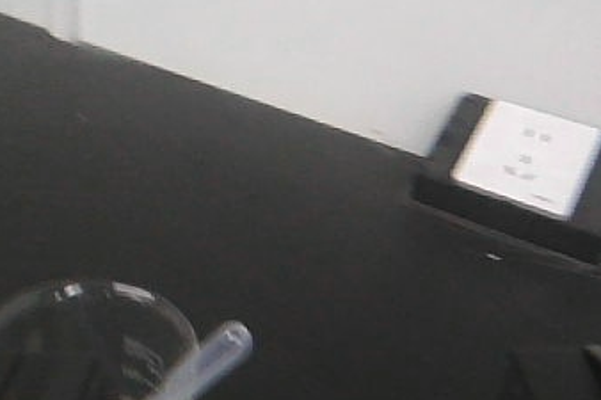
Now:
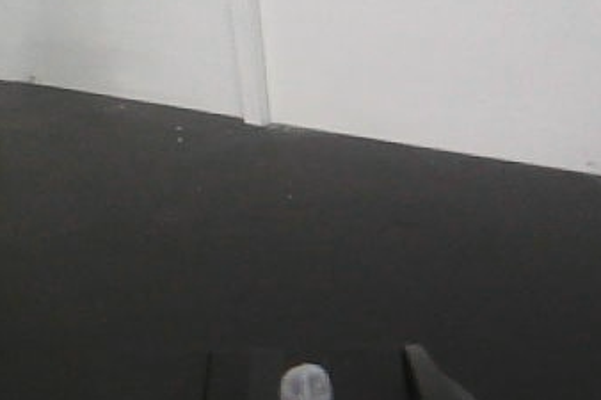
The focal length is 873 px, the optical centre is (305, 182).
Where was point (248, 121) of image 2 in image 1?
[54, 34]
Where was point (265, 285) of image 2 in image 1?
[36, 203]
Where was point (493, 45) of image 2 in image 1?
[305, 2]
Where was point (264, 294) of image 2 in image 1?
[32, 212]
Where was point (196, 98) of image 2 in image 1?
[2, 0]
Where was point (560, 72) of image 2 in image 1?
[362, 39]
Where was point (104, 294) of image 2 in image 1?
out of view
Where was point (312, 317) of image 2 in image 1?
[77, 240]
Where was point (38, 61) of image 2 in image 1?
out of view
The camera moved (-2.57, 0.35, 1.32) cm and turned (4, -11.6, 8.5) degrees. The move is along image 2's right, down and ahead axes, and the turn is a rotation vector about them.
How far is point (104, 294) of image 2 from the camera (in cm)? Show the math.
Match in image 1: out of view, so can't triangulate
Estimated depth ≈ 62.1 cm
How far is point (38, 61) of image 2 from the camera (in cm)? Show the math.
Match in image 1: out of view, so can't triangulate
Estimated depth ≈ 116.2 cm
